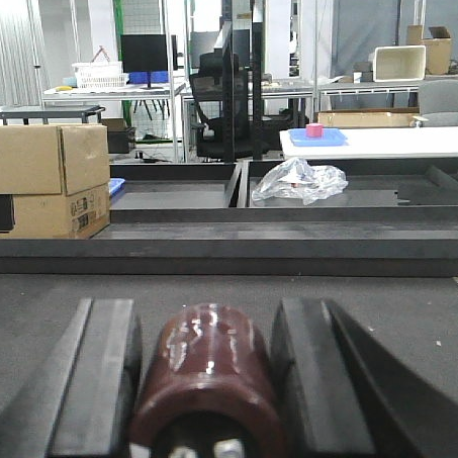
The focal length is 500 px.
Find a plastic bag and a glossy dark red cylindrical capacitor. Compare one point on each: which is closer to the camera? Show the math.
Plastic bag: at (292, 179), depth ≈ 157.2 cm
Glossy dark red cylindrical capacitor: at (209, 366), depth ≈ 9.0 cm
Comparison: 9.0 < 157.2
Closer to the camera: glossy dark red cylindrical capacitor
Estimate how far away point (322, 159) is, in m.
1.818
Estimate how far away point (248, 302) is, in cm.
84.7
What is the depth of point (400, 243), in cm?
88.3
